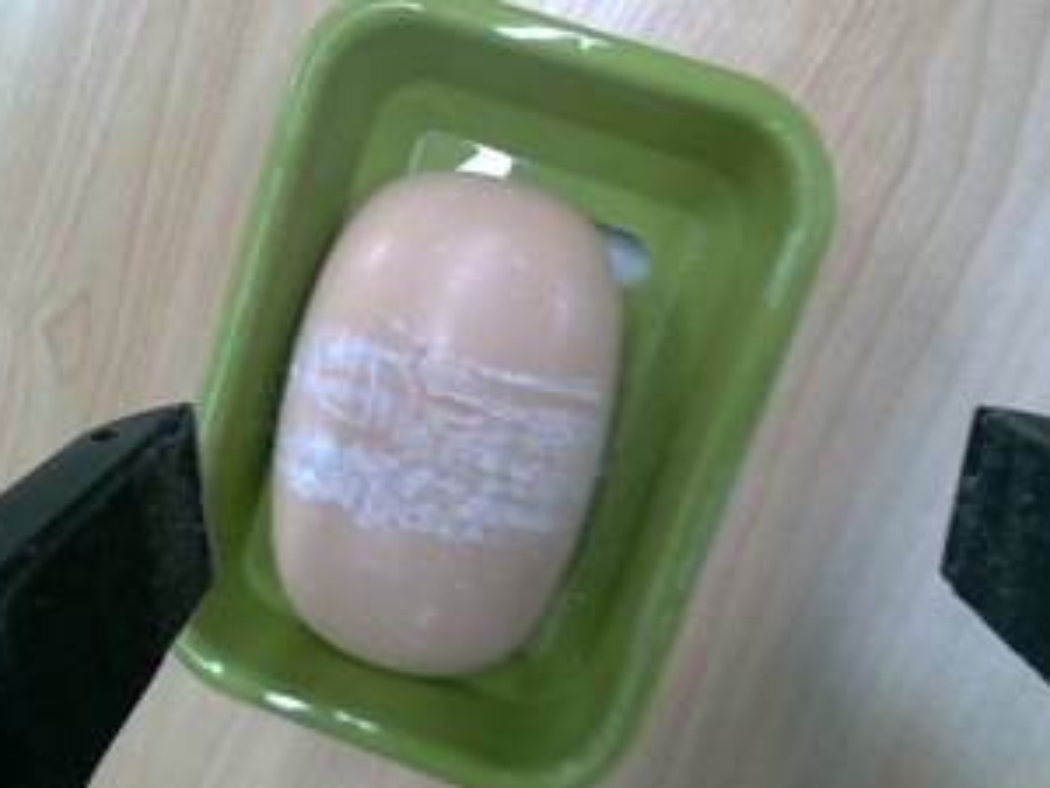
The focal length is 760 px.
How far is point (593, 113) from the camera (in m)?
0.128
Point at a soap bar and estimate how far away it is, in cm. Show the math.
Location: (442, 429)
Opposite edges: (386, 667), (501, 179)
Size in pixels = √((501 - 386)² + (667 - 179)²) = 501 px
Physical size ≈ 8.5 cm
Distance = focal length × physical size / size in pixels = 760 × 8.5 / 501 = 12.9 cm
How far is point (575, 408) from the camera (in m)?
0.122
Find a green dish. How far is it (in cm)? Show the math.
Location: (453, 82)
Opposite edges: (225, 305), (733, 475)
Size in pixels = √((733 - 225)² + (475 - 305)²) = 536 px
Physical size ≈ 8.8 cm
Distance = focal length × physical size / size in pixels = 760 × 8.8 / 536 = 12.5 cm
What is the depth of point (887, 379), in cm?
15.0
